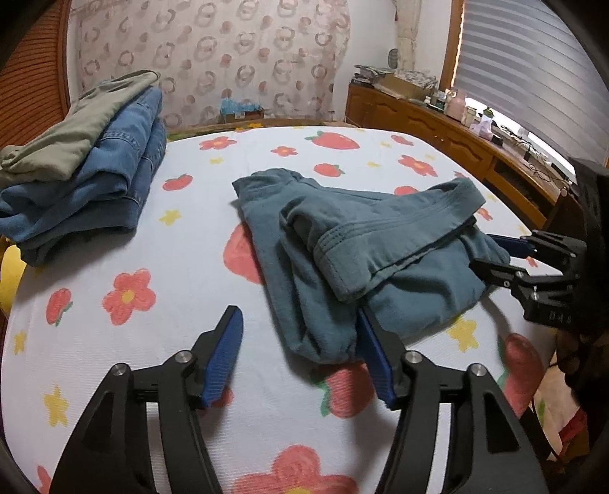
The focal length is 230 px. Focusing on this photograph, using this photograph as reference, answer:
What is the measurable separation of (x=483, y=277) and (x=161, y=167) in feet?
1.159

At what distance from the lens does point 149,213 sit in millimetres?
181

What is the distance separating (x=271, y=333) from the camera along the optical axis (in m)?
0.122

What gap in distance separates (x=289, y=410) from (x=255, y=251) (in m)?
0.105

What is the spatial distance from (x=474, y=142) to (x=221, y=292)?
1440mm

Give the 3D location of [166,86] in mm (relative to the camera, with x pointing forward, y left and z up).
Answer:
(1224, 996, 1285)

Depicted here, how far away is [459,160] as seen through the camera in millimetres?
1046

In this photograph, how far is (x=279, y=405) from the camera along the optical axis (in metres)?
0.095

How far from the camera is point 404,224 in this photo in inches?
5.39

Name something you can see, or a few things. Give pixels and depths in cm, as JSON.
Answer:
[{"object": "wooden sideboard", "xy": [449, 129], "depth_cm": 103.1}, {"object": "teal pants", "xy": [353, 250], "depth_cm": 11.1}, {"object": "flower-print sheet", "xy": [190, 247], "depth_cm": 15.8}]

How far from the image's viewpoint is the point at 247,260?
15.5 centimetres

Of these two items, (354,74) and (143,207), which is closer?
(143,207)

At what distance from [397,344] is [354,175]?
0.215m

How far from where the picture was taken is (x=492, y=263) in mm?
131

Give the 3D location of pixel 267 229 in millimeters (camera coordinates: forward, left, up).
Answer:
(153, 20, 18)

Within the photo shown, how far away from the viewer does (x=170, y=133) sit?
1.506 m

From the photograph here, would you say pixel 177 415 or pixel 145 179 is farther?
pixel 145 179

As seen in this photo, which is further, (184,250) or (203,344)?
(184,250)
